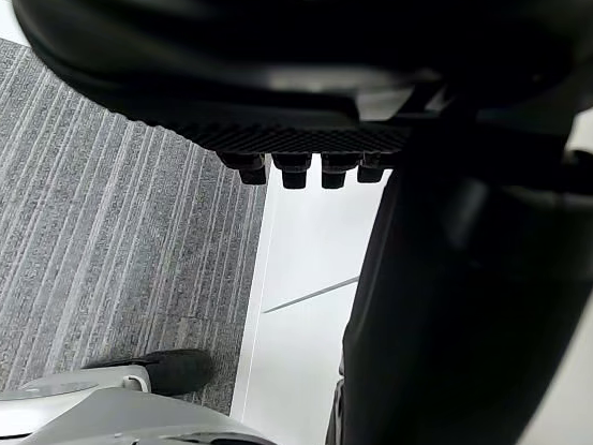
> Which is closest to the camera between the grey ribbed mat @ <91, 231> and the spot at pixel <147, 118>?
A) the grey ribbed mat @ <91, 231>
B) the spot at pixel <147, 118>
B
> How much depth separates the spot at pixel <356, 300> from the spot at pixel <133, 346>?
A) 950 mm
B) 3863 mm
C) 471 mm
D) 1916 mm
C
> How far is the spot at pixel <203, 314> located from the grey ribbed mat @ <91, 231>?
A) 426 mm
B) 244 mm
B
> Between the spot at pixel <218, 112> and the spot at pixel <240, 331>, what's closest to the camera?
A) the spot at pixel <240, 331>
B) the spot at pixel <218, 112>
B
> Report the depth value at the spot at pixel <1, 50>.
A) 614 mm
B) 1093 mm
A
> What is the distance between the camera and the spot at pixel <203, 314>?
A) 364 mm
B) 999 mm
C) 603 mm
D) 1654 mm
C
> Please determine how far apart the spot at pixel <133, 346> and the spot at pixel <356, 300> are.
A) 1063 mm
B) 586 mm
B
